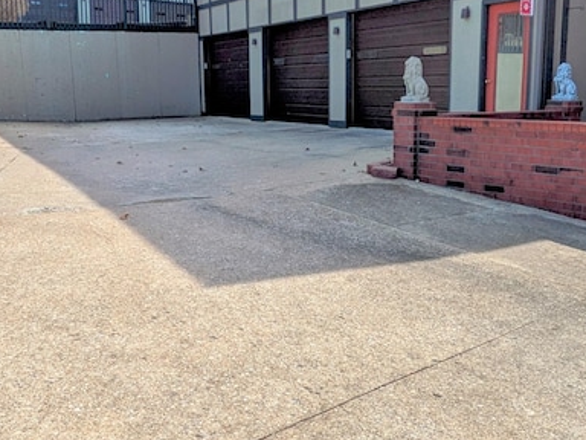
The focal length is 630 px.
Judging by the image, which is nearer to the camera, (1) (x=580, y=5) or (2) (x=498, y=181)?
(2) (x=498, y=181)

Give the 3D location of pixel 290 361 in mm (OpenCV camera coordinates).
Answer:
(-6, 623, 2804)

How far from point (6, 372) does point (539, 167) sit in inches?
191

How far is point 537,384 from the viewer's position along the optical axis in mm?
2620

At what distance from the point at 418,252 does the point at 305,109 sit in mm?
11079

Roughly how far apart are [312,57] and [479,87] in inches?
217

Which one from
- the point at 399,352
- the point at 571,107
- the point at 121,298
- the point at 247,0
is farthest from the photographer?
the point at 247,0

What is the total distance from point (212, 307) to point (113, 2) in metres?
16.3

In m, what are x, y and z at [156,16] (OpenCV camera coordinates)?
(-3.97, -5.98, 18.47)

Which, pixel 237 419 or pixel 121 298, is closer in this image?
pixel 237 419

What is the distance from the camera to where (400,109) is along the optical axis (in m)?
6.98

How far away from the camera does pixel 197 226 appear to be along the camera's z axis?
5.05 meters

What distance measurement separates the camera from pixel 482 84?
9923 mm

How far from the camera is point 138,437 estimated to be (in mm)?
2228

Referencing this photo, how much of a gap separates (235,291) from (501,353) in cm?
151

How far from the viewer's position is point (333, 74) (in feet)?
44.5

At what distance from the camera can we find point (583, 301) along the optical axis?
141 inches

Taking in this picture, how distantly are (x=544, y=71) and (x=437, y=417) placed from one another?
26.2 ft

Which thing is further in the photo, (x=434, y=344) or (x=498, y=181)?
(x=498, y=181)

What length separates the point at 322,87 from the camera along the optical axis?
1425 centimetres

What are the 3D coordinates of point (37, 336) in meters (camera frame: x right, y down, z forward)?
(-1.17, 0.54, 2.99)

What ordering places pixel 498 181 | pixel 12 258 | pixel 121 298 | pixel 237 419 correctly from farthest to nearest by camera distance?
pixel 498 181 > pixel 12 258 > pixel 121 298 > pixel 237 419

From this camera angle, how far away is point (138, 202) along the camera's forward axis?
19.5ft
